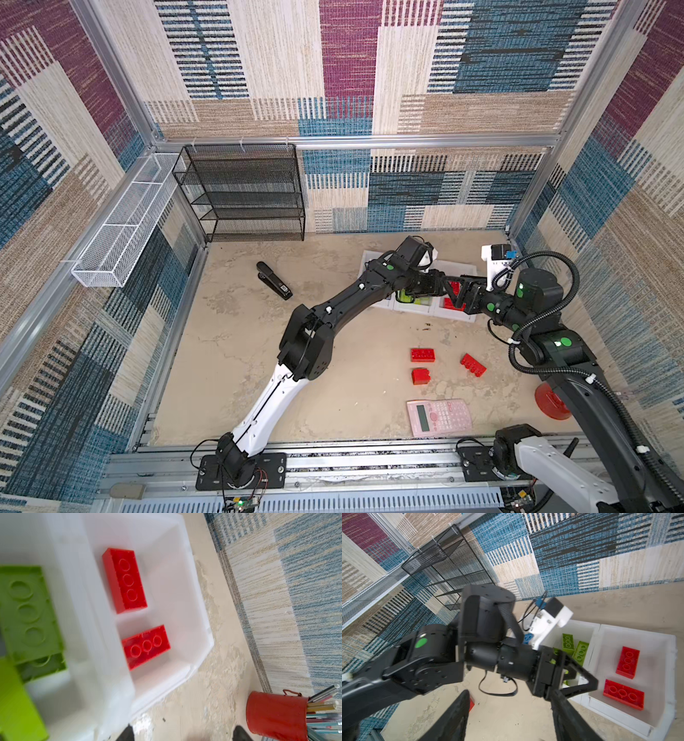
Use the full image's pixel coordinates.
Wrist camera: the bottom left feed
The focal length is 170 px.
### from the fingertips, is the containers at 194,614 under 20 cm away
yes

